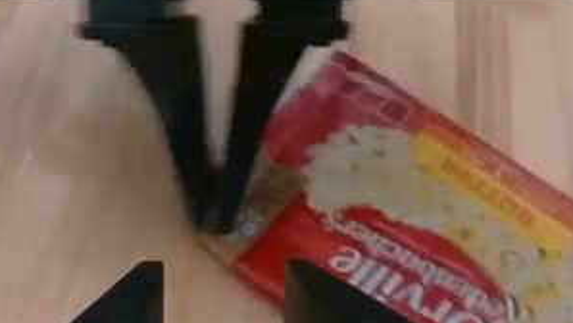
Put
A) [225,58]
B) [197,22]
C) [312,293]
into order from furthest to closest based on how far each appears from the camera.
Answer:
[225,58] > [197,22] > [312,293]

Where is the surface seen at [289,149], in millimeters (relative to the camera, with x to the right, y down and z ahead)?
(0, -4, 233)

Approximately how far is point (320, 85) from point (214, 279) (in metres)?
0.09

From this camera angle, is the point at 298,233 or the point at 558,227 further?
the point at 558,227

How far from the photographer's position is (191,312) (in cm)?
19.3

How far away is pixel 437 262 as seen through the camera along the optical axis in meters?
0.22

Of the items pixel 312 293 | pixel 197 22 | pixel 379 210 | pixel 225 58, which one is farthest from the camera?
pixel 225 58

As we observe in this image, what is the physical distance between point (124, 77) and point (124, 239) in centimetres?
7.0

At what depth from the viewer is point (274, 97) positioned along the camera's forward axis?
18.6 centimetres

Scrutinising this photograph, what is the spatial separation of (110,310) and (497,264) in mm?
170

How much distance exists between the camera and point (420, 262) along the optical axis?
216mm

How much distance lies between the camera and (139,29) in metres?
0.17

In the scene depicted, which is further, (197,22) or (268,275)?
(268,275)

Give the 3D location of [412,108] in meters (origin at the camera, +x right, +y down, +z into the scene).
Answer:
(0.047, -0.020, 0.257)

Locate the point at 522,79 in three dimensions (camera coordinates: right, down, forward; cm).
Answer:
(9.9, -3.5, 29.4)

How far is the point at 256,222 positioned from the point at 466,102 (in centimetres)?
11.4

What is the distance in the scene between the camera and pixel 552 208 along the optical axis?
243mm

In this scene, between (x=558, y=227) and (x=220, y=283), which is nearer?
(x=220, y=283)

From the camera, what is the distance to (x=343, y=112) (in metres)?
0.25

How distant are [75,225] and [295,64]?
0.09 metres

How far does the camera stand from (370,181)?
23.1cm

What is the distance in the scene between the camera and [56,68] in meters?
0.23

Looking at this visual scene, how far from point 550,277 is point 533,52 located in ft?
0.40
